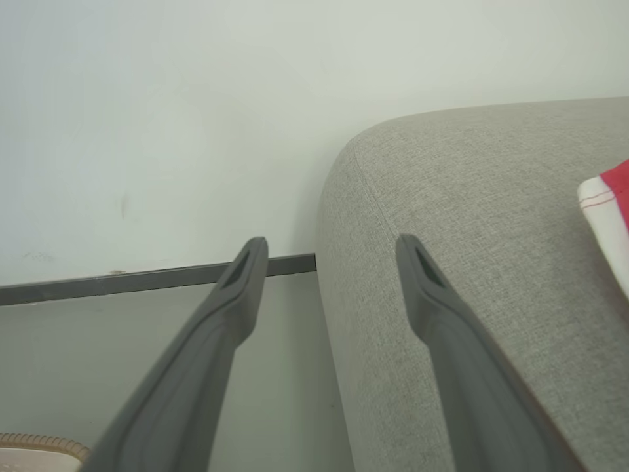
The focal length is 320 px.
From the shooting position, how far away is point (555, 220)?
17.4cm

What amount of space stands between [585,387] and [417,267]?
9.6 cm

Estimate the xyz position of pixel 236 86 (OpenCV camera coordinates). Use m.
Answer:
(-0.090, -0.175, 0.373)

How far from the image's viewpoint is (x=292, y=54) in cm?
35.7

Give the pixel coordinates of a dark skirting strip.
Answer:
(58, 288)

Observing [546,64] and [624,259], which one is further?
[546,64]

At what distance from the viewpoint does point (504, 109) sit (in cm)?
30.3

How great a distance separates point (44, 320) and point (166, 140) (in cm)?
40.3

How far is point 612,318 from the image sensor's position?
0.131 meters

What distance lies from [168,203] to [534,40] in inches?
20.44

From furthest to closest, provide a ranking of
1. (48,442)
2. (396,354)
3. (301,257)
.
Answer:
1. (301,257)
2. (48,442)
3. (396,354)

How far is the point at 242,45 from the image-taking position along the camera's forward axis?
345 mm

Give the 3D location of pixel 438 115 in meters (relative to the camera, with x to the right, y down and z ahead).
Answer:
(0.123, -0.120, 0.316)

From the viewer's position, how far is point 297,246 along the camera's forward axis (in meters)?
0.561

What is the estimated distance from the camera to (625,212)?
13.4cm

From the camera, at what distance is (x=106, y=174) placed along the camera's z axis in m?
0.429

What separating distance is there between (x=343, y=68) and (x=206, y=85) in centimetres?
16.0

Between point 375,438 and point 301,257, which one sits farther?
point 301,257

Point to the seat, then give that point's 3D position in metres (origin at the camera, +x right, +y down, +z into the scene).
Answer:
(485, 216), at (0.100, -0.012, 0.188)
